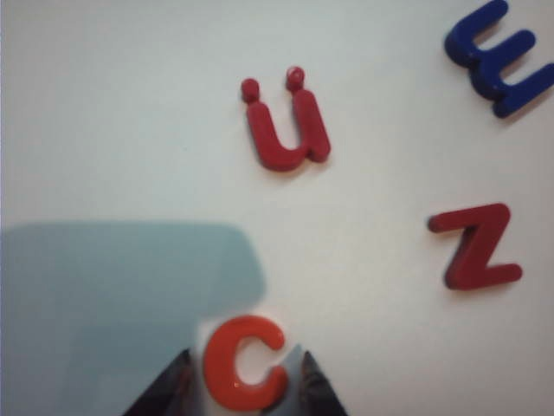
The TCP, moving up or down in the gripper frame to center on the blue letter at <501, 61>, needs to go 6.0 cm up.
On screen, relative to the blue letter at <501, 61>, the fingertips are lower.
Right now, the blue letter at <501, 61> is 11.6 cm from the gripper tips.
